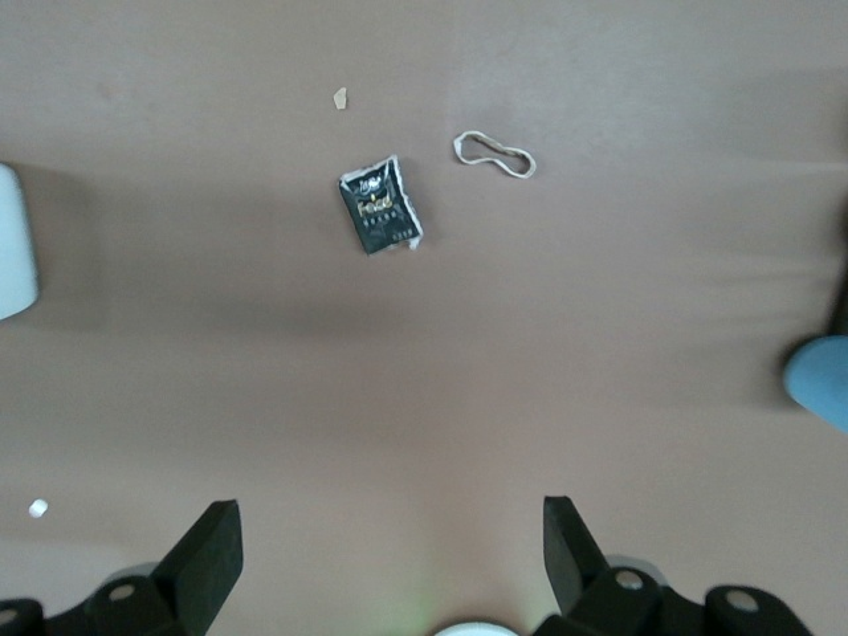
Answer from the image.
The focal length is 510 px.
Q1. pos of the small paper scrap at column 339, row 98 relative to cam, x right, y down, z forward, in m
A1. -0.075, -0.191, 0.440

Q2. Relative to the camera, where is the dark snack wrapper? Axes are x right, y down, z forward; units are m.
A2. -0.044, -0.103, 0.434

